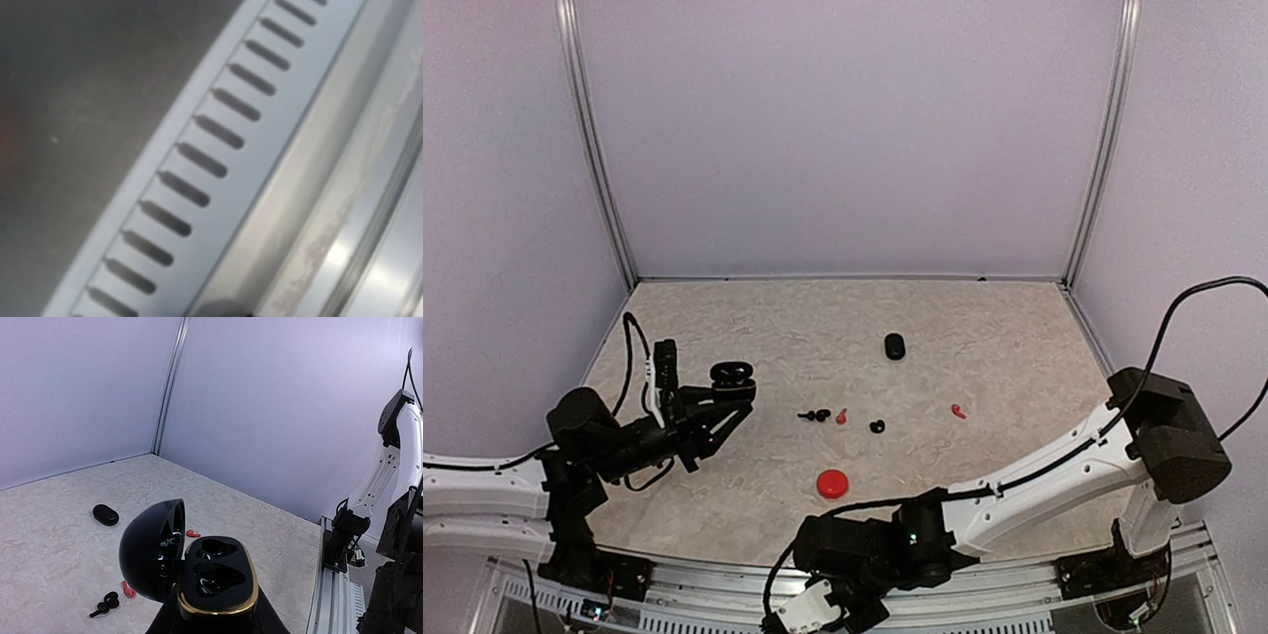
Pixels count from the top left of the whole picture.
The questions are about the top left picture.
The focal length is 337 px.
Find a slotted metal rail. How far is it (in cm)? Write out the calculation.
Location: (198, 165)
Edge pixels: (157, 130), (259, 193)
Size in pixels = √((259 - 157)² + (193 - 130)²) = 120 px
Actual size ≈ 3.9 cm
Distance from the camera = focal length × actual size / size in pixels = 337 × 3.9 / 120 = 11.0 cm
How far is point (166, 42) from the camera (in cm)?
11.1
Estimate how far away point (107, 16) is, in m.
0.110
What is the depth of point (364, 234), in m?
0.110
